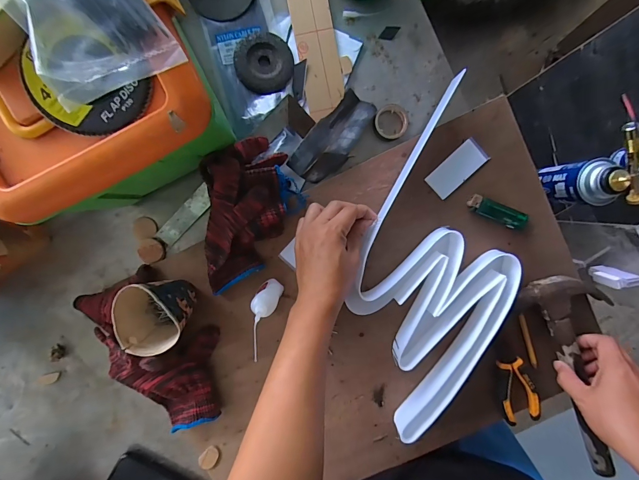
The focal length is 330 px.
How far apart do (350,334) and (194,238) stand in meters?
0.260

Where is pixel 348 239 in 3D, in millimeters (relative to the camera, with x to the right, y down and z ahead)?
(35, 0, 413)

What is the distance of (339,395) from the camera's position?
18.89 inches

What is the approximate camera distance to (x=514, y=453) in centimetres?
54.8

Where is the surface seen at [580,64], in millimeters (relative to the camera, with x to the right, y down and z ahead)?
(481, -323, 614)

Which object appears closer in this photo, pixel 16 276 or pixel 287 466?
pixel 287 466

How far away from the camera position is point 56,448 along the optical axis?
50.5cm

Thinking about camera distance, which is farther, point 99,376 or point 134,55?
point 99,376

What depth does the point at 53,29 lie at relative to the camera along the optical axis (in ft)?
0.810

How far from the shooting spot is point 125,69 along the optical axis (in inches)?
9.72

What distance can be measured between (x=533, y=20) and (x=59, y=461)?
168.5cm

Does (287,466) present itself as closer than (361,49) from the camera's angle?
Yes

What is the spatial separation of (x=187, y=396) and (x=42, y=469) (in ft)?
0.915

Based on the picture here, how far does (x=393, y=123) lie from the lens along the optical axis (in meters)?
0.456

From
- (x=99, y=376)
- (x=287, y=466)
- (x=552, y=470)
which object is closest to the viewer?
(x=287, y=466)

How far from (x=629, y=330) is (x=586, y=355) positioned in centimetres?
114.0

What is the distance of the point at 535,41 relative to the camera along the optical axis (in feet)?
3.779

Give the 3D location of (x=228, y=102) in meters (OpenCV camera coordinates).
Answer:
(-0.121, -0.183, 0.443)

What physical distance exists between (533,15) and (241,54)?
1.196m

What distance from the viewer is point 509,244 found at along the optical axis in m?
0.456

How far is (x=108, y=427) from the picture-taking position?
49.1cm

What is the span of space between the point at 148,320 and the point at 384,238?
0.324 metres

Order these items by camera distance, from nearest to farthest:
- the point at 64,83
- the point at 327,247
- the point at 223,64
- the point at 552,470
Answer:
the point at 64,83 → the point at 327,247 → the point at 223,64 → the point at 552,470
